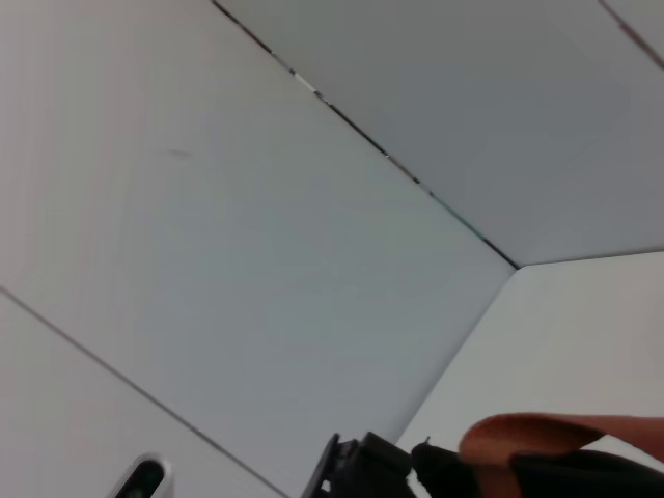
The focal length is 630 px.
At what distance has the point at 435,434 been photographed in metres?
0.745

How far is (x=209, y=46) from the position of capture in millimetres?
805

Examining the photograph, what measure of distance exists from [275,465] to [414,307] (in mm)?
272

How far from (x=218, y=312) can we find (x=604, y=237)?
0.458 m

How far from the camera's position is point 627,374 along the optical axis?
535 mm

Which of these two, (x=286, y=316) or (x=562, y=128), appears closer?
(x=562, y=128)

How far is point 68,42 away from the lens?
2.509 feet

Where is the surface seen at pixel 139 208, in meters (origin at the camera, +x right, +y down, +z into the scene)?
(-0.244, -0.052, 0.772)

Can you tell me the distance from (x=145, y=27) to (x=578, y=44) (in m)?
0.527

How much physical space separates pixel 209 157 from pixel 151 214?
0.101 m

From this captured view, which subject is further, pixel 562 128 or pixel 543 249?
pixel 543 249

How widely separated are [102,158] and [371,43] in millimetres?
352

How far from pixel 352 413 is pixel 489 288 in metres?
0.255

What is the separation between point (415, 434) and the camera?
0.784 m

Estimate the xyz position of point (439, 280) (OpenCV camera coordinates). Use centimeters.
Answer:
(13.8, 4.1, 86.4)

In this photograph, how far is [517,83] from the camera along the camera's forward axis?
1.925 feet

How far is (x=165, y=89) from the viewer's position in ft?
2.586

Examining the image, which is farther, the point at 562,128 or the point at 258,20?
the point at 258,20

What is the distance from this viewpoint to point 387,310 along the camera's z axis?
84.4 cm

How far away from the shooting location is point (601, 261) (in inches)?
27.69

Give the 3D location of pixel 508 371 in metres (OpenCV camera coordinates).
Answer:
(0.188, 0.135, 0.700)
